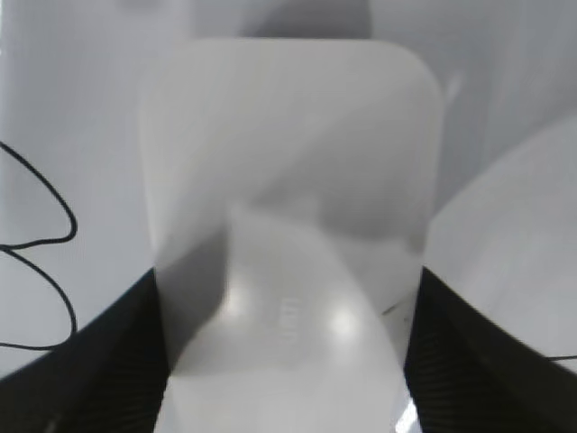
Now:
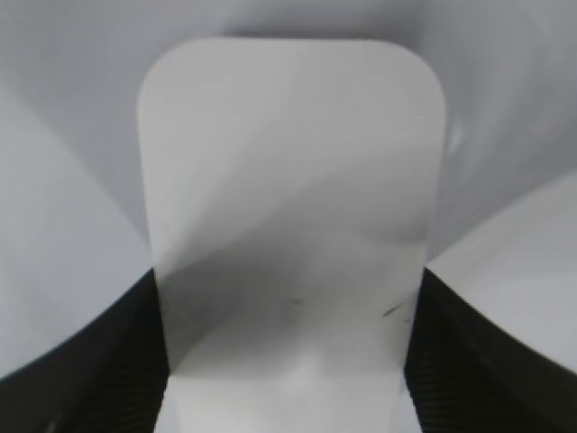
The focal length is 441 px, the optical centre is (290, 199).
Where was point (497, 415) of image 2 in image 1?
on the gripper
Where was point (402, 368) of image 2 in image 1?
moved
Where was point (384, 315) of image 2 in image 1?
moved
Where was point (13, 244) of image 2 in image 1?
out of view
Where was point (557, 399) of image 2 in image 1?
on the gripper
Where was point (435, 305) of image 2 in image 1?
on the gripper
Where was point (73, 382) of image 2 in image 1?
on the gripper
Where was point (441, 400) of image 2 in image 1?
on the gripper
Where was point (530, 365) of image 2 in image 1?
on the gripper
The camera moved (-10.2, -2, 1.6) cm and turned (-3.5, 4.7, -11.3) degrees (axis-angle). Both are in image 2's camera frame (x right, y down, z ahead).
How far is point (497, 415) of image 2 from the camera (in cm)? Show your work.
Same point in image 1: it moves with the camera, so can't triangulate
Estimated depth: about 6.7 cm
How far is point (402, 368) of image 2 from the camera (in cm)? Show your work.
Same point in image 1: it moved, so can't triangulate
Estimated depth: about 11.2 cm
